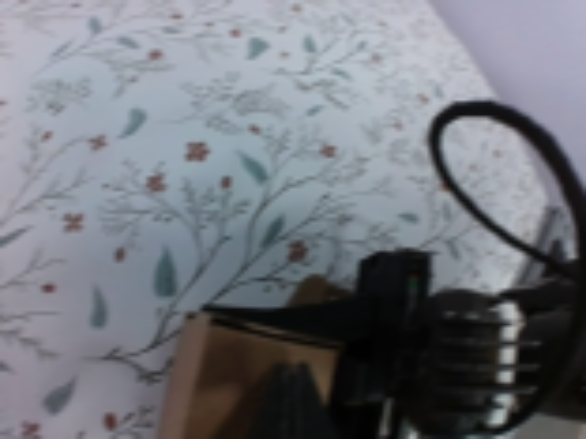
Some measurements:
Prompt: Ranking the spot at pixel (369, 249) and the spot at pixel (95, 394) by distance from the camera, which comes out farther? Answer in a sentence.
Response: Of the two, the spot at pixel (369, 249) and the spot at pixel (95, 394), the farther is the spot at pixel (369, 249).

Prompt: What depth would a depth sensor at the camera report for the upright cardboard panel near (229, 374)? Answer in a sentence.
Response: The distance between the lens and the upright cardboard panel near (229, 374) is 3.5 in.

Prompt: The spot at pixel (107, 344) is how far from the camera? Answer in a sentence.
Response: Seen from the camera, the spot at pixel (107, 344) lies at a depth of 5.7 in.

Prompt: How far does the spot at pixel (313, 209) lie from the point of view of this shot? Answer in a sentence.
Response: Looking through the camera, the spot at pixel (313, 209) is about 8.9 in away.

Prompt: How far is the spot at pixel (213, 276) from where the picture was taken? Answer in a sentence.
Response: The z-distance from the camera to the spot at pixel (213, 276) is 7.2 in.

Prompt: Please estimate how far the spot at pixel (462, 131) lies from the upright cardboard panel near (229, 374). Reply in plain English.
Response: Straight-line distance, the spot at pixel (462, 131) to the upright cardboard panel near (229, 374): 15.7 in.

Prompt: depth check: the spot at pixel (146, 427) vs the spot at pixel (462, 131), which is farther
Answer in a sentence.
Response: Between the spot at pixel (146, 427) and the spot at pixel (462, 131), the object deeper in the scene is the spot at pixel (462, 131).

